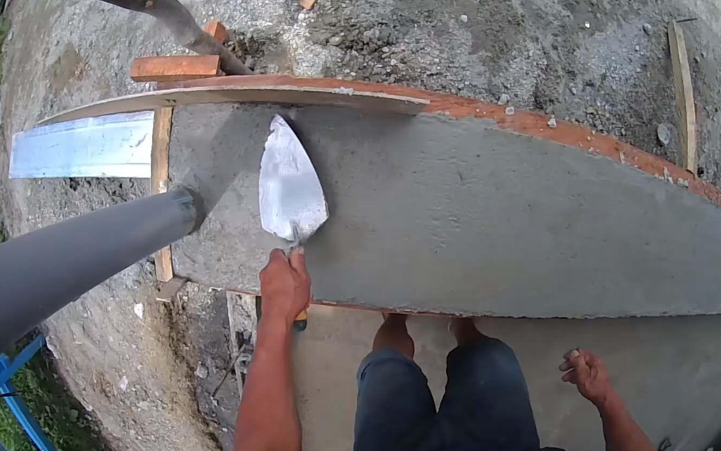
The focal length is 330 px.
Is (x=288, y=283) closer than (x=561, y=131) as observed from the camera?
Yes

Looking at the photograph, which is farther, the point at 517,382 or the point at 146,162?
the point at 146,162

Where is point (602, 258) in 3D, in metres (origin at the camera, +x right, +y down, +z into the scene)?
(0.522, 0.065, 0.580)

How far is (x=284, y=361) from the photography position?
1.285 ft

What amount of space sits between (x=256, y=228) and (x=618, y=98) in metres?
1.11

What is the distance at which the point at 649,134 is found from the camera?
0.79 meters

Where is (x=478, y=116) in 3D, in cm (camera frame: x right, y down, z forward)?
(21.8, -21.0, 57.7)

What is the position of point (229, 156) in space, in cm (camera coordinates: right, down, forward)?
(-23.9, -12.6, 56.2)

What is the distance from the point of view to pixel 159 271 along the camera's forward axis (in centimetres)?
60.4

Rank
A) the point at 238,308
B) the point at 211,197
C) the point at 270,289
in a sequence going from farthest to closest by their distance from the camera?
the point at 238,308 > the point at 211,197 > the point at 270,289

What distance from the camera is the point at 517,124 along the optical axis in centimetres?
57.8

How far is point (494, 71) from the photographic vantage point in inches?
30.46

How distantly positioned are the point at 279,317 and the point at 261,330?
1.19 inches

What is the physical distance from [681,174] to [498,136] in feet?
1.99

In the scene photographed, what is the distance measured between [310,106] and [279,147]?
8.9 centimetres

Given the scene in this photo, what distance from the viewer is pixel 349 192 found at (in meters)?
0.57

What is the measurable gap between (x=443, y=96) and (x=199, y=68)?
493 millimetres

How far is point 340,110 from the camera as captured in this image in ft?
1.79

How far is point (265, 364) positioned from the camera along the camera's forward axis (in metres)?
0.37

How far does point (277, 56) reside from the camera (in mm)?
803

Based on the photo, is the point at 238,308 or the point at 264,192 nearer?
the point at 264,192

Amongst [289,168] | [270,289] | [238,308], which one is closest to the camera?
[270,289]

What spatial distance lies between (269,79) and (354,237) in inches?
13.60
